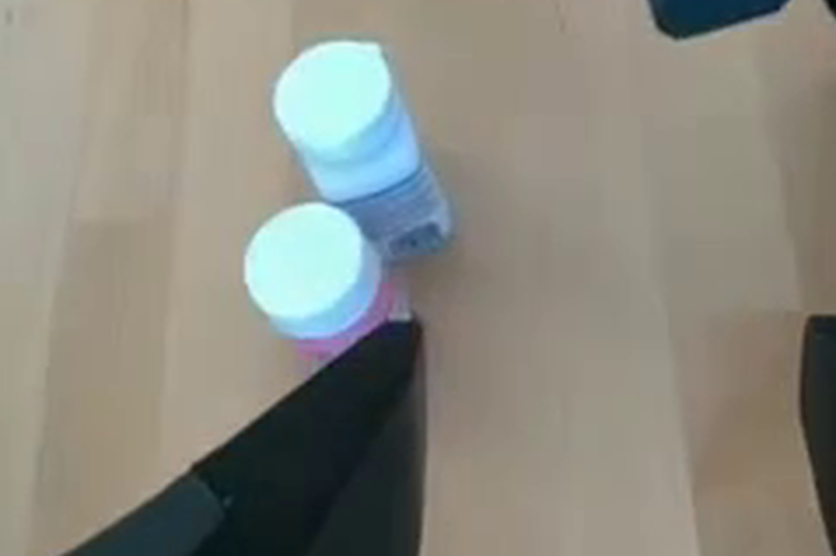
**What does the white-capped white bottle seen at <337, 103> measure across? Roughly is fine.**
I'd say 0.04 metres.

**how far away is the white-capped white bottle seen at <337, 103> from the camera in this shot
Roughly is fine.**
I'd estimate 0.36 metres.

